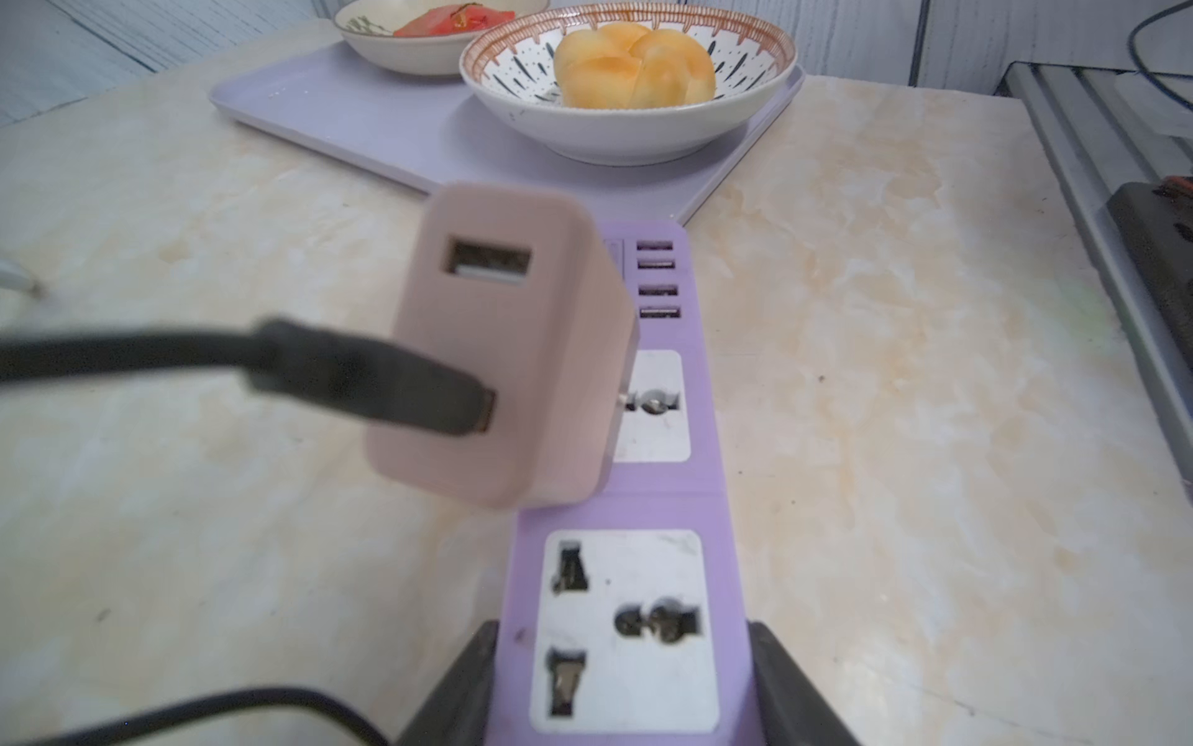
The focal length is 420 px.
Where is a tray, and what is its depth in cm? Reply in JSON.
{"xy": [407, 128], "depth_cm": 26.7}
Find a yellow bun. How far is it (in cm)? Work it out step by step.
Location: (598, 81)
Endpoints: (558, 82), (635, 82)
Apparent size = 635 - 558 = 77 px
True size: about 4.5 cm
Distance = focal length * true size / apparent size = 420 * 4.5 / 77 = 24.5 cm
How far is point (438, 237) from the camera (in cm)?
6.2
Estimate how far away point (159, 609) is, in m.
0.107
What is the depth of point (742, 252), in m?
0.195
